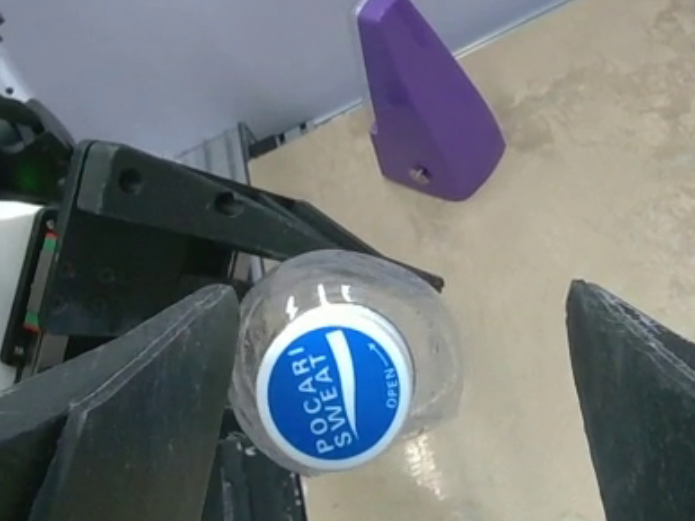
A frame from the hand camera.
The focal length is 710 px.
Now find how far the spot at pixel (290, 421) is from the spot at pixel (54, 484). Give it in inches. No need to be exact.
2
What depth would a depth sensor at the camera report for the spot at pixel (2, 363), in inches? No need to be exact.
9
The spot at pixel (254, 108) and the spot at pixel (2, 363): distance, in inches? No need to be exact.
27
Estimate the camera's range to the spot at pixel (541, 426). Give it in inches. No need to be exact.
20
what is distance of the spot at pixel (254, 108) to the camera
Give it in inches. No need to be exact.
34
How far is the spot at pixel (106, 119) from me, looking through this camera, in inches? No need to be exact.
33
